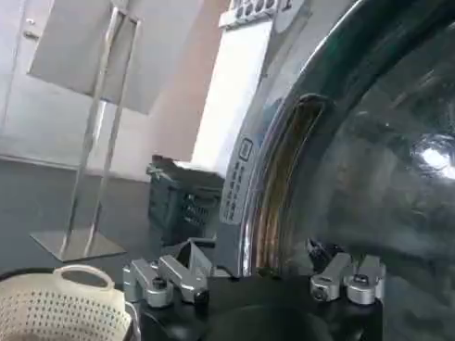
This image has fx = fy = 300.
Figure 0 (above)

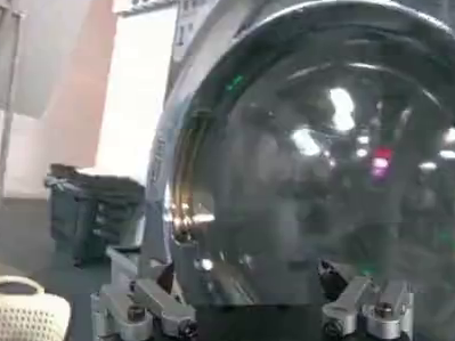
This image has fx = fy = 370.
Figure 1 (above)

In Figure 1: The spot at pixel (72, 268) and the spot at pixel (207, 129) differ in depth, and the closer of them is the spot at pixel (207, 129).
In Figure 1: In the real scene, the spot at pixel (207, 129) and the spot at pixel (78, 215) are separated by 1.32m, point to point.
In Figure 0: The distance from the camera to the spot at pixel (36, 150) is 2.74m.
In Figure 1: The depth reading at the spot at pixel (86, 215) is 1.68m.
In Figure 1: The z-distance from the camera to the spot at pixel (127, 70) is 2.07m.
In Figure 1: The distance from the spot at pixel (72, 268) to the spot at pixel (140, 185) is 0.51m.
